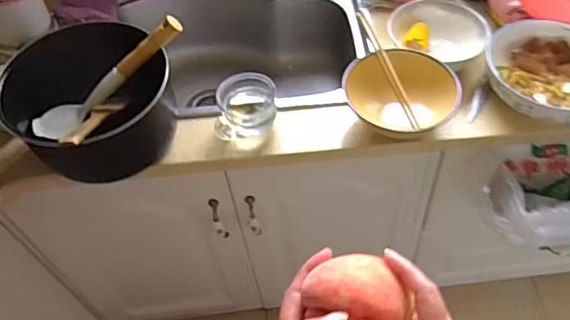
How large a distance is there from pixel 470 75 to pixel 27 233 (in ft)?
2.753

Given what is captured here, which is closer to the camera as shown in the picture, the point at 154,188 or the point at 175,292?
the point at 154,188

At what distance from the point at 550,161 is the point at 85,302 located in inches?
39.61

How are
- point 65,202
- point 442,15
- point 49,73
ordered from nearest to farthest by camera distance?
point 49,73
point 442,15
point 65,202

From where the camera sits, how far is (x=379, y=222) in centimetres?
99.6

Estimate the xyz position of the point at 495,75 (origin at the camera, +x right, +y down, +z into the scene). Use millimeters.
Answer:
(342, -137, 799)

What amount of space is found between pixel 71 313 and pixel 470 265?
906 millimetres

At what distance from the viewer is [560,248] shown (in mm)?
1147

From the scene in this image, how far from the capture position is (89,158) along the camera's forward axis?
81.3 centimetres

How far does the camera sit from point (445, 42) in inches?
35.32

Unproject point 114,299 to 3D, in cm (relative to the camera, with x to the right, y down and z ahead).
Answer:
(-38.2, 31.5, 121.5)

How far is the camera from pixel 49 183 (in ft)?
3.027

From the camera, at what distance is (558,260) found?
1155 millimetres

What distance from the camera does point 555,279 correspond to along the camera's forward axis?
141.8 cm

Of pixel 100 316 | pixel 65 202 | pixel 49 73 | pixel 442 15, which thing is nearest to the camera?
pixel 49 73

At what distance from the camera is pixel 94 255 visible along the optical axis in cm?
111.9

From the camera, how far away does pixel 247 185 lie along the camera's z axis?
95.0cm

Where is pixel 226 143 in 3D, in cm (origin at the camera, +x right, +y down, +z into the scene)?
(-9.0, -2.7, 82.5)

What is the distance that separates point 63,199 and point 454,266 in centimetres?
87.5

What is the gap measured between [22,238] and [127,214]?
18.5 cm

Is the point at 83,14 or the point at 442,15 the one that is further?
the point at 83,14

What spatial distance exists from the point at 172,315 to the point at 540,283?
1018mm
